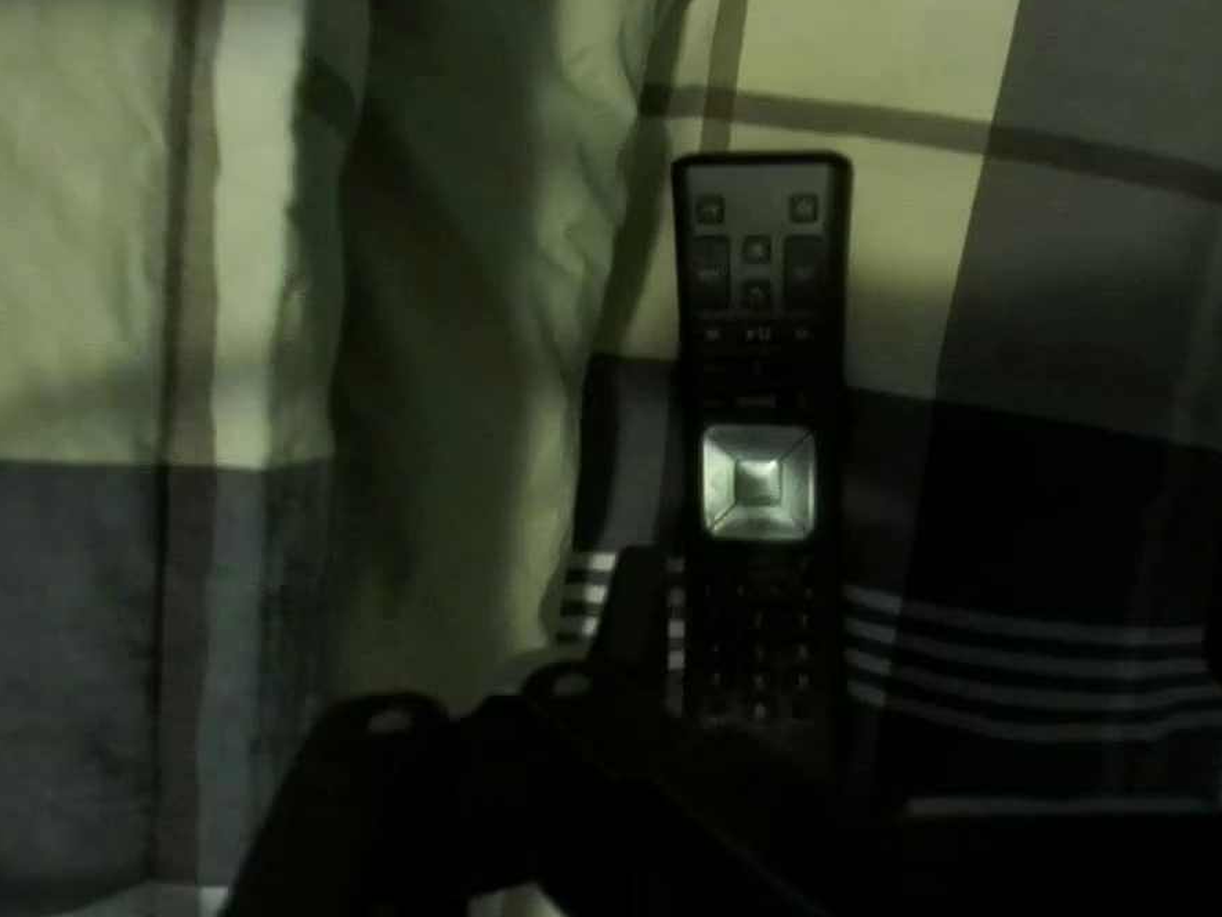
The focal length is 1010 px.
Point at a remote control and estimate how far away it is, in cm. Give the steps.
Pixel: (758, 357)
Edges: (682, 461), (842, 462)
Apparent size = √((842 - 682)² + (462 - 461)²) = 160 px
Physical size ≈ 4.7 cm
Depth = focal length · physical size / apparent size = 1010 · 4.7 / 160 = 29.7 cm
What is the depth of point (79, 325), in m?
0.13
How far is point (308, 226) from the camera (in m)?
0.14
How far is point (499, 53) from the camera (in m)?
0.21
